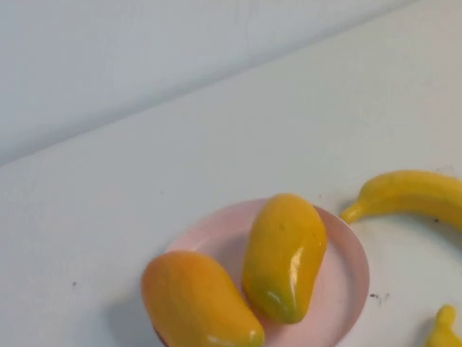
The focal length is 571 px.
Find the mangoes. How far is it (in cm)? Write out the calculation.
Pixel: (198, 311)
Edges: (160, 339), (235, 288)
Apparent size = √((235 - 160)² + (339 - 288)²) = 91 px
True size ≈ 6.5 cm
Depth = focal length × true size / apparent size = 571 × 6.5 / 91 = 40.8 cm
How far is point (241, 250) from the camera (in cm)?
52.0
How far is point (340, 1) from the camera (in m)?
0.771
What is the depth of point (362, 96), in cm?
65.9
